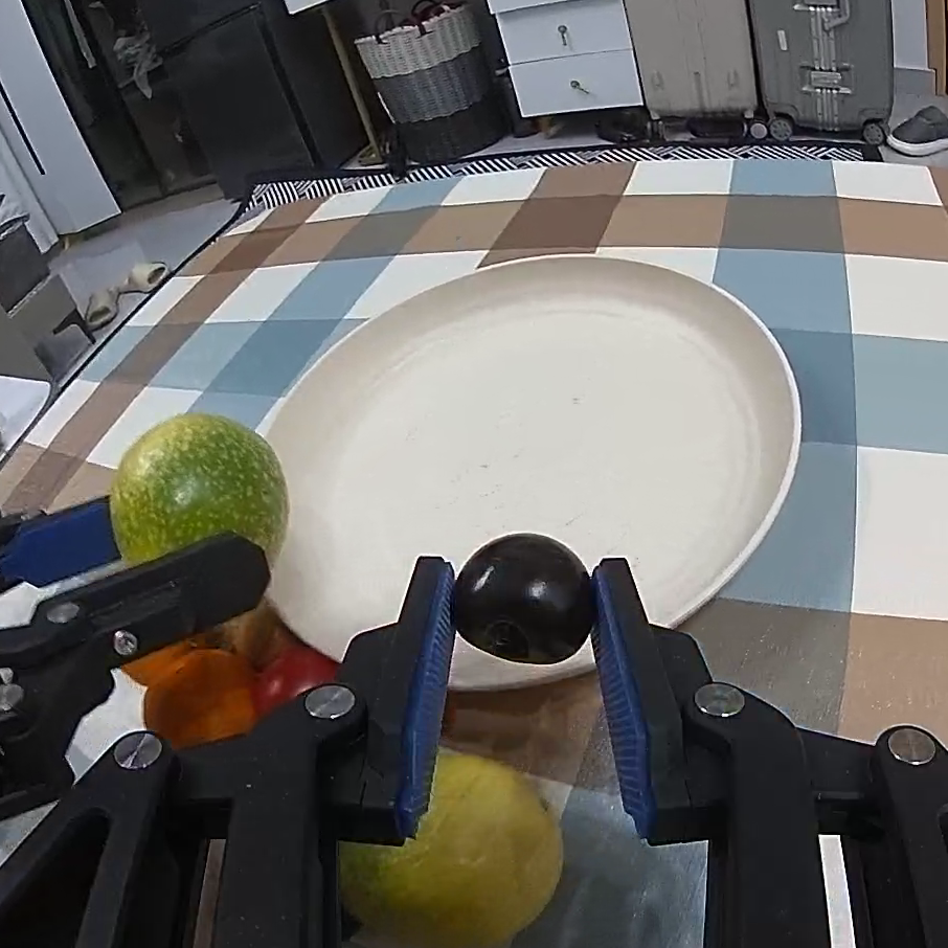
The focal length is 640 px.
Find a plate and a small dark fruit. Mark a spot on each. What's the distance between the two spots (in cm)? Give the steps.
Plate: pixel (608, 406), depth ≈ 26.4 cm
Small dark fruit: pixel (521, 590), depth ≈ 11.5 cm
Difference across the image ≈ 5.2 cm
Depth difference = 26.4 − 11.5 = 14.9 cm
Distance = √(difference across the image² + depth difference²) = √(5.2² + 14.9²) = 15.8 cm
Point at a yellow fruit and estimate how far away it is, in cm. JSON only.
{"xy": [480, 864], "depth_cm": 11.4}
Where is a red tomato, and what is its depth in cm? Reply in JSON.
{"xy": [300, 667], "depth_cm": 17.6}
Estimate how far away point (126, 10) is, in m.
1.987
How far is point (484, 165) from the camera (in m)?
1.950
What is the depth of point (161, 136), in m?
2.467
